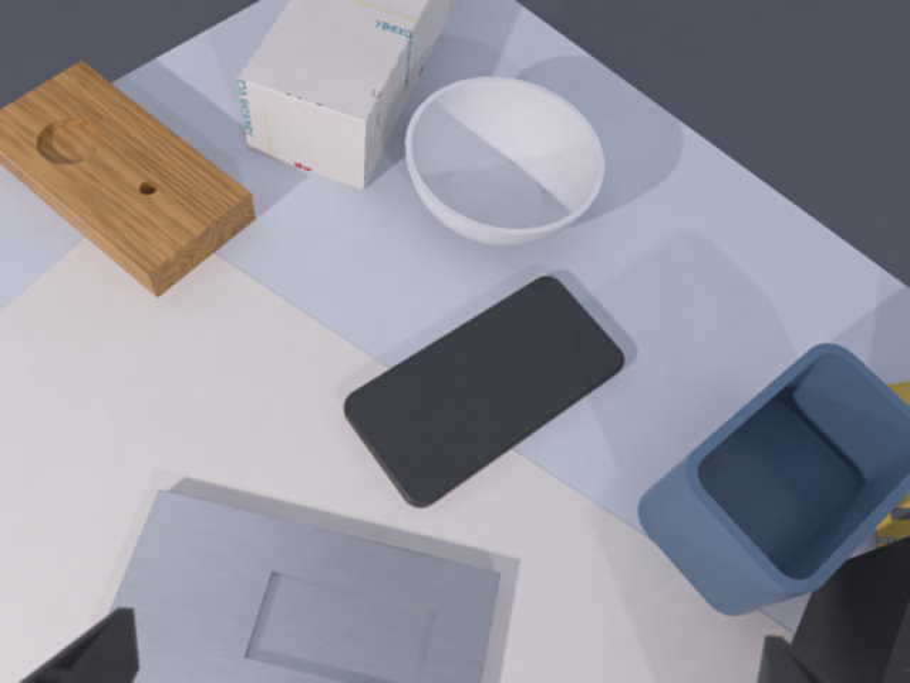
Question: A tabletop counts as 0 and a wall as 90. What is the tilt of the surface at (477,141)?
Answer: about 49 degrees

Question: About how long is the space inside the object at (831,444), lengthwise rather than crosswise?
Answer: about 11.1 cm

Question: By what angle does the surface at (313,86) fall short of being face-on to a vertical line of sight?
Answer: about 0 degrees

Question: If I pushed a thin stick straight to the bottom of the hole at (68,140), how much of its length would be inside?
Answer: about 0.6 cm

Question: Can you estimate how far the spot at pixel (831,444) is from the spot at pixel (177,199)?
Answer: about 39.0 cm

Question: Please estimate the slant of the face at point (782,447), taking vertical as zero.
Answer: about 90 degrees

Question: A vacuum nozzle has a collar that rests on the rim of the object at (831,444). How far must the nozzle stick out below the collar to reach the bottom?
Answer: about 6.1 cm

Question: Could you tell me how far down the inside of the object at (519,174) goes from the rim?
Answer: about 4.3 cm

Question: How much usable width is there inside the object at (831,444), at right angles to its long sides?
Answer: about 6.6 cm

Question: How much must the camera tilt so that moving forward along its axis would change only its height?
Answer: about 28 degrees

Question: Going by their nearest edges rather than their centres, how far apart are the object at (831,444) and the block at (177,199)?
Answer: about 27.4 cm

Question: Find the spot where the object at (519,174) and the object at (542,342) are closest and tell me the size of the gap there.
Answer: about 2.1 cm

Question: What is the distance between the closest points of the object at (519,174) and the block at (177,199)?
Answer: about 9.1 cm

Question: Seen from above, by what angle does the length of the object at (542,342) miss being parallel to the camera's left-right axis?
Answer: about 37 degrees

